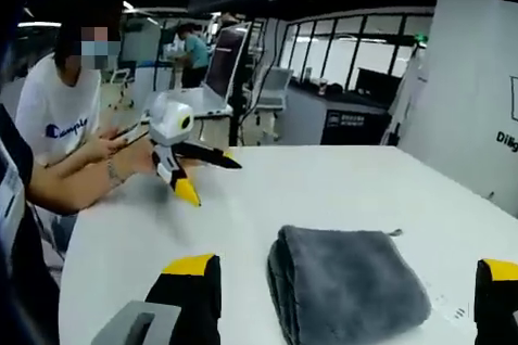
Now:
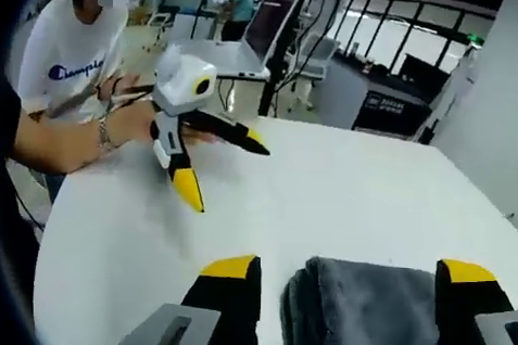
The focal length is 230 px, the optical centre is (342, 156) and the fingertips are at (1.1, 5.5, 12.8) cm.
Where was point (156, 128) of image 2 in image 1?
[157, 156]
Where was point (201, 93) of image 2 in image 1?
[185, 128]
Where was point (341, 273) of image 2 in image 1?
[304, 235]
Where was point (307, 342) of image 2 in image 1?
[287, 289]
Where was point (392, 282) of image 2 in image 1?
[349, 241]
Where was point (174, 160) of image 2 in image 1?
[174, 174]
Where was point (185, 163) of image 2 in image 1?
[183, 175]
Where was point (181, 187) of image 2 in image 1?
[182, 192]
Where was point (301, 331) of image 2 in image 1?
[282, 283]
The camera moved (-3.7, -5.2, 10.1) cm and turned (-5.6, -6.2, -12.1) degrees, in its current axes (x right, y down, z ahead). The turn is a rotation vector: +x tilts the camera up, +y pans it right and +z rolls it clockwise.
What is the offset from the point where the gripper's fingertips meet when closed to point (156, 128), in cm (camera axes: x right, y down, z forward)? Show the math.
Same point in image 1: (157, 156)
Lens distortion: too large to triangulate
Depth by eye: about 20.4 cm
Right of the camera: about -21.9 cm
Down from the camera: about -3.3 cm
From the fingertips = (right, down, depth) - fingertips = (-21.9, -3.3, 20.4) - (1.1, 5.5, 12.8) = (-23.0, -8.8, 7.6) cm
Would the fingertips close on that exact spot? no
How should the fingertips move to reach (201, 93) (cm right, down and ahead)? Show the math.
Same point in image 1: (185, 128)
Lens distortion: too large to triangulate
Depth by eye: about 24.1 cm
Right of the camera: about -17.7 cm
Down from the camera: about -7.9 cm
From the fingertips = (right, down, depth) - fingertips = (-17.7, -7.9, 24.1) - (1.1, 5.5, 12.8) = (-18.8, -13.4, 11.3) cm
Would the fingertips close on that exact spot? no
